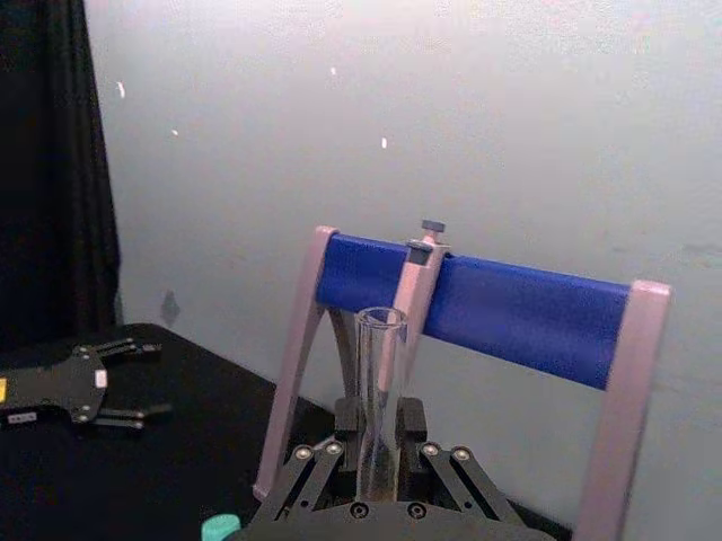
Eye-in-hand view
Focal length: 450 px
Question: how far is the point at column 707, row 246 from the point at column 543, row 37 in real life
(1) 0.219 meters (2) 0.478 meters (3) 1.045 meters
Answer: (1) 0.219 meters

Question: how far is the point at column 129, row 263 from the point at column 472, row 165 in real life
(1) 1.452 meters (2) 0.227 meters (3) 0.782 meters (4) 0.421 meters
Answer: (3) 0.782 meters

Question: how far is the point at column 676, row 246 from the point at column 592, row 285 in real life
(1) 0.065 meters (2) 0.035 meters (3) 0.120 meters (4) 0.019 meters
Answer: (3) 0.120 meters

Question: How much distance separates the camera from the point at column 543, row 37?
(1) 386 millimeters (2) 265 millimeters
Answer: (1) 386 millimeters

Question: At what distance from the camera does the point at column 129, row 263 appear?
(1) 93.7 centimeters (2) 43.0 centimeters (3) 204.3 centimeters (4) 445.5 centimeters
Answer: (1) 93.7 centimeters

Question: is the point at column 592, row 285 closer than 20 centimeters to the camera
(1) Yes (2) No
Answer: (2) No

